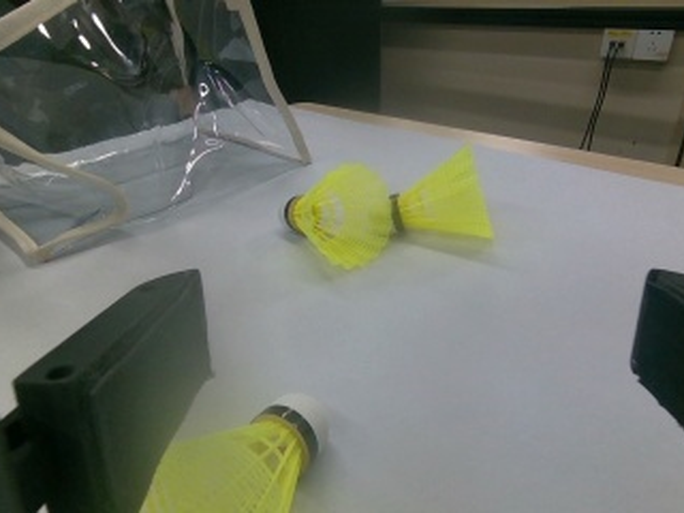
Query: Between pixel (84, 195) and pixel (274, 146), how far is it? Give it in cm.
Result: 17.5 cm
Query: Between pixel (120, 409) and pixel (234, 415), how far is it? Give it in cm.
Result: 14.7 cm
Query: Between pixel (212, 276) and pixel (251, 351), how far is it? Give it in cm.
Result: 8.1 cm
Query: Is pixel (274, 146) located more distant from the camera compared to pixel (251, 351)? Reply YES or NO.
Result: YES
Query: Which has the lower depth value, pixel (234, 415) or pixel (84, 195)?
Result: pixel (234, 415)
